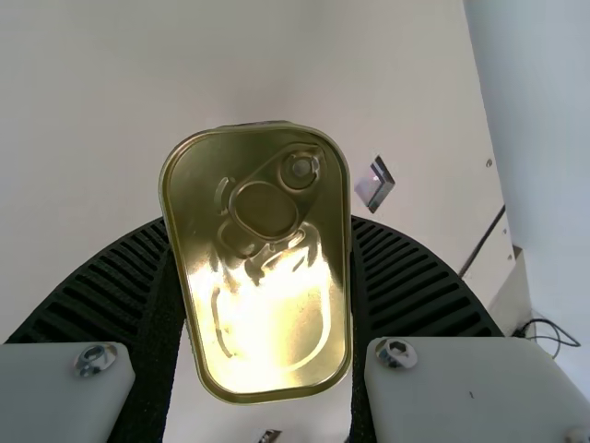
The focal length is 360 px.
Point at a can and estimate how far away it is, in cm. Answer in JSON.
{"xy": [254, 197], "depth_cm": 10.6}
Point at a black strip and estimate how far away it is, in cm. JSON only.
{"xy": [482, 242], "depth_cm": 72.7}
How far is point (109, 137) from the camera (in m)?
0.24
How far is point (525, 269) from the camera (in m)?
1.00
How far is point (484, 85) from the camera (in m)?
0.55
